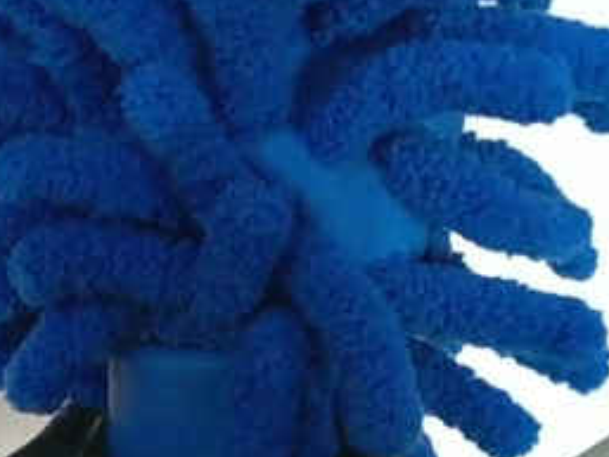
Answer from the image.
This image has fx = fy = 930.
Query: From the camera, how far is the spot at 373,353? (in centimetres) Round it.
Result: 10
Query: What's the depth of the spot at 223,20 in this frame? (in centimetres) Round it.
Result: 10
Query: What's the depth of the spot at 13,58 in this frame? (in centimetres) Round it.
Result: 11
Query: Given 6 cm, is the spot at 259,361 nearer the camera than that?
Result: No.
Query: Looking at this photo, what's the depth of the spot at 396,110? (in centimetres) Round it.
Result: 10
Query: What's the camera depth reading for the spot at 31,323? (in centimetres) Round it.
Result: 12
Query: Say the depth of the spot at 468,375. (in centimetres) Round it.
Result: 12
